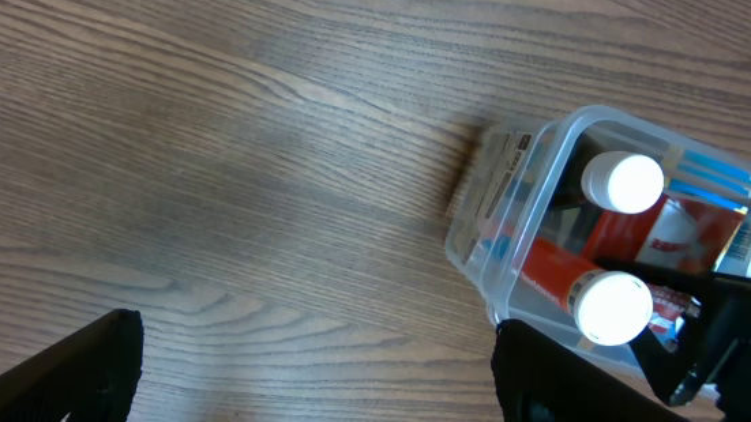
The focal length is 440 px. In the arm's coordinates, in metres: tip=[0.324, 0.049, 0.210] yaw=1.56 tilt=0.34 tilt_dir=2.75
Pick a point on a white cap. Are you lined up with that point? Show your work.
White cap: pixel (622, 176)
Spot straight below the gripper: (274, 182)
Offset right in the image ~ 0.163 m
Offset up in the image ~ 0.019 m
Image right, in the arm's axes = (cos(yaw), sin(yaw)) = (cos(1.56), sin(1.56)) = (0.011, 1.000)
Image up, in the arm's axes = (-sin(yaw), cos(yaw)) = (-1.000, 0.011)
Move = offset right * image right + offset up * image up = 0.163 * (0.011, 1.000) + 0.019 * (-1.000, 0.011) = (-0.017, 0.163) m
New position = tip + move = (0.324, 0.049) + (-0.017, 0.163) = (0.307, 0.212) m
Distance to move = sqrt((-0.017)**2 + 0.163**2) = 0.164 m
Lined up (within 0.02 m)? 0.164 >= 0.02, so no
